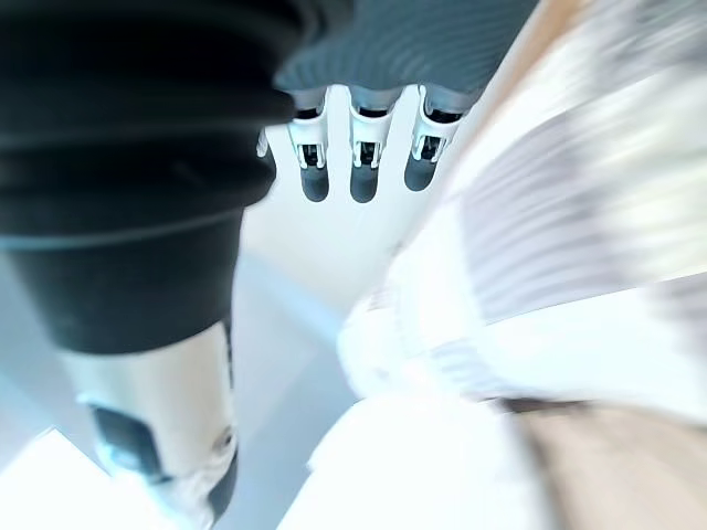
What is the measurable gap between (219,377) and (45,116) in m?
0.052

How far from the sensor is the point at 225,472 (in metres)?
0.082

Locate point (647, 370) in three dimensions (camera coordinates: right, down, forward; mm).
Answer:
(81, 25, 88)

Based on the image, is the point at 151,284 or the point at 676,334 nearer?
the point at 151,284

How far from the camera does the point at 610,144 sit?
0.293ft

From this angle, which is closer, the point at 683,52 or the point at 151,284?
the point at 151,284

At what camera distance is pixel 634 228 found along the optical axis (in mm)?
84

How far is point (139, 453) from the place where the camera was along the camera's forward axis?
0.066m

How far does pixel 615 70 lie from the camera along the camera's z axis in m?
0.087

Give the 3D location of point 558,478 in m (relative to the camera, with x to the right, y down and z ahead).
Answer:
(0.075, 0.070, 0.116)

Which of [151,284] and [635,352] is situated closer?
[151,284]

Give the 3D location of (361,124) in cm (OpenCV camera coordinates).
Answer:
(0.7, -6.6, 14.2)

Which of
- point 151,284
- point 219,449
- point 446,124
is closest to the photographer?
point 151,284

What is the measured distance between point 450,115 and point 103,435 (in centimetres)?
13.6

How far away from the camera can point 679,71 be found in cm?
7.8

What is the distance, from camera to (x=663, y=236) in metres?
0.080

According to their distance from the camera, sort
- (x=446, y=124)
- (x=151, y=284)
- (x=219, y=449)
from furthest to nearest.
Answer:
(x=446, y=124) > (x=219, y=449) > (x=151, y=284)

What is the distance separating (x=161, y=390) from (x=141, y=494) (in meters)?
0.029

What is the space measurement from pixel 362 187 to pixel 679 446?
0.535 feet

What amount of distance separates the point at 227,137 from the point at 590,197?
0.095m

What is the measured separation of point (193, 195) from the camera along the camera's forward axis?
51 mm

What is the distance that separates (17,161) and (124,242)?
0.015 metres

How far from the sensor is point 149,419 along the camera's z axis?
6.5 centimetres
